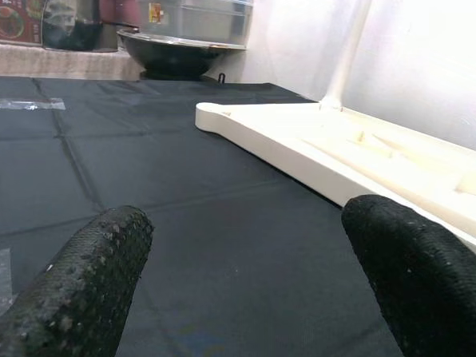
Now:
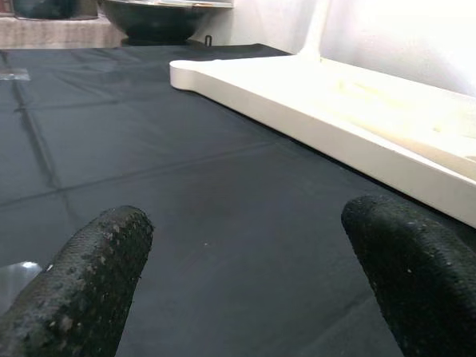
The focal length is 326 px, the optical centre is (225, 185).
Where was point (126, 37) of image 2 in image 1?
[144, 70]
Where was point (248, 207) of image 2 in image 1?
[271, 239]
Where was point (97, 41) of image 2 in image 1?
[116, 72]
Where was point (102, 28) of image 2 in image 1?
[122, 60]
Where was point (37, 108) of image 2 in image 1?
[73, 136]
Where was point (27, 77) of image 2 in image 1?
[63, 107]
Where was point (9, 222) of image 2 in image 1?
[62, 241]
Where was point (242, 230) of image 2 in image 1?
[267, 260]
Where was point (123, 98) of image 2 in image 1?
[150, 131]
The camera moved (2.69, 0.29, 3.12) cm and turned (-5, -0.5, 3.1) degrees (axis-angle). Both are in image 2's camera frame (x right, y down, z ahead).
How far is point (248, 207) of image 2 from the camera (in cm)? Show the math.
Same point in image 1: (271, 239)
Lens distortion: small
Without the rotation = (271, 239) rotated by (5, 0.5, -3.1) degrees = (275, 208)
Disparity in x = 275 − 248 = 27 px
Pixels from centre = 275 − 225 = 50 px
Depth = (focal length × move right − pixels from centre × move ahead) / disparity = (326 × 2.69 − 50 × 3.12) / 27 = (876.94 − 156) / 27 = 720.94 / 27 = 26.7 cm
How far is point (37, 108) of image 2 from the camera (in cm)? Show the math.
Same point in image 1: (73, 136)
Lens distortion: small
Without the rotation = (73, 136) rotated by (5, 0.5, -3.1) degrees = (71, 115)
Disparity in x = 71 − 37 = 34 px
Pixels from centre = 71 − 225 = -154 px
Depth = (focal length × move right − pixels from centre × move ahead) / disparity = (326 × 2.69 − (-154) × 3.12) / 34 = (876.94 − (-480.48)) / 34 = 1357.42 / 34 = 39.9 cm
